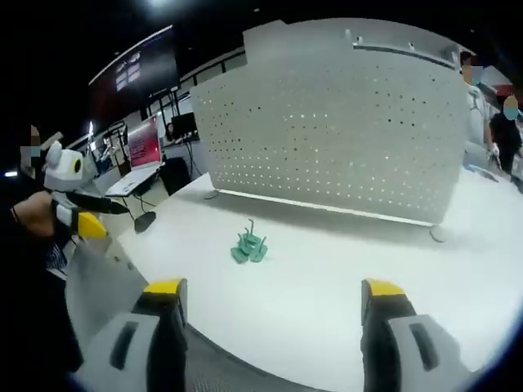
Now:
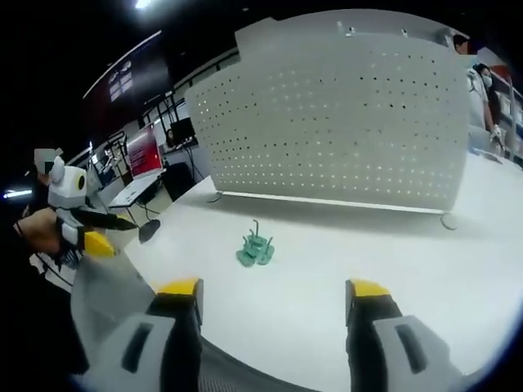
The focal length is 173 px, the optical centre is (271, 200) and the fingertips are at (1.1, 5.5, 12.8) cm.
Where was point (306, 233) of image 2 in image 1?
[299, 236]
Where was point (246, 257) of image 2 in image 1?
[240, 254]
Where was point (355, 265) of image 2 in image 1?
[346, 269]
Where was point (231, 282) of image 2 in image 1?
[224, 278]
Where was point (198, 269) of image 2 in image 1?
[192, 264]
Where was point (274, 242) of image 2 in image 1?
[268, 242]
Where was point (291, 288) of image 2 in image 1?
[282, 286]
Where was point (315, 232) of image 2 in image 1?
[307, 235]
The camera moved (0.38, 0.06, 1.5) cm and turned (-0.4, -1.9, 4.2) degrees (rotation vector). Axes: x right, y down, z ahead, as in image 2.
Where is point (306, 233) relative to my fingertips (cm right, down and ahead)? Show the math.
In image 1: (299, 236)
Lens distortion: small
Corrected for the turn = (299, 236) rotated by (0.4, 1.9, -4.2) degrees = (307, 233)
Parallax in x = 307 - 306 = 1 px, too small to triangulate
Depth by eye ~ 34.6 cm
Right of the camera ~ 7.1 cm
Down from the camera ~ 6.8 cm
From the fingertips = (right, down, depth) - fingertips = (7.1, 6.8, 34.6) - (1.1, 5.5, 12.8) = (6.0, 1.3, 21.8) cm
Between the fingers? no
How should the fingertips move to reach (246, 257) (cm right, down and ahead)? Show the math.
In image 1: (240, 254)
Lens distortion: small
Corrected for the turn = (240, 254) rotated by (0.4, 1.9, -4.2) degrees = (250, 254)
Parallax in x = 250 - 246 = 4 px, too small to triangulate
Depth by eye ~ 32.0 cm
Right of the camera ~ -4.8 cm
Down from the camera ~ 11.0 cm
From the fingertips = (right, down, depth) - fingertips = (-4.8, 11.0, 32.0) - (1.1, 5.5, 12.8) = (-5.9, 5.5, 19.2) cm
Between the fingers? no
